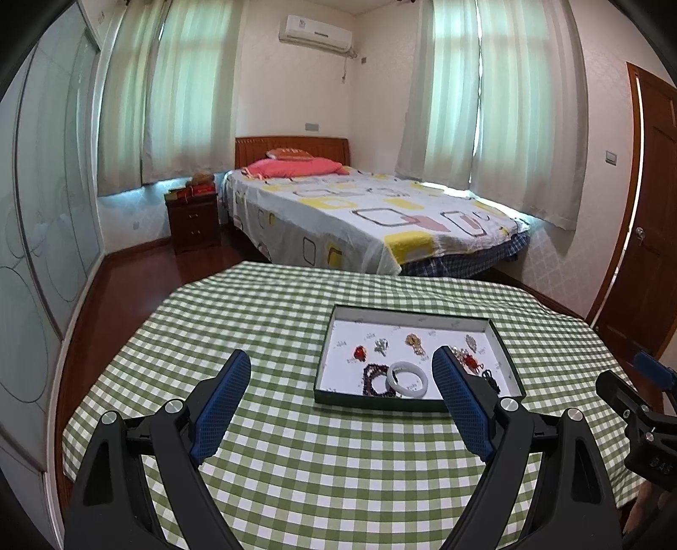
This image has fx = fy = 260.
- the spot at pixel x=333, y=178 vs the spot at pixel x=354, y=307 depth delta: 1.53 m.
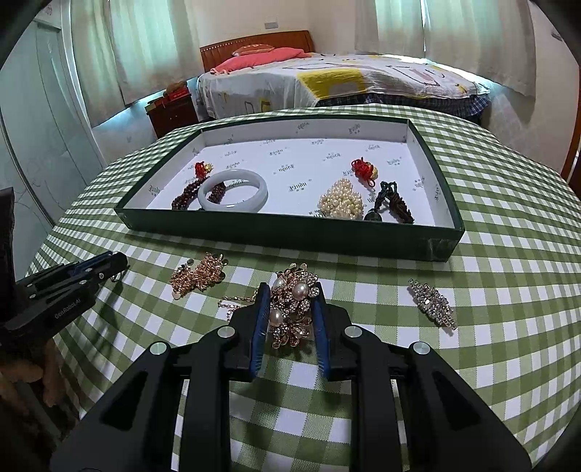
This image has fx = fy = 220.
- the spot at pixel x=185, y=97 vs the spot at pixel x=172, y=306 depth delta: 1.48 m.
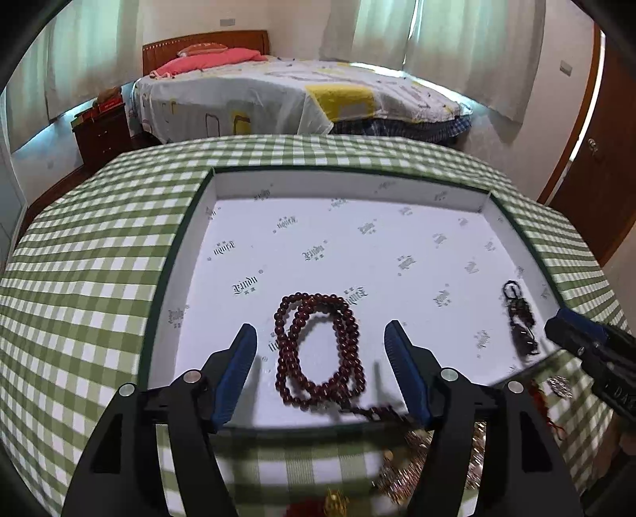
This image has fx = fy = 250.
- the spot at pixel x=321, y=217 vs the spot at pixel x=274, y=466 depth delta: 0.13 m.
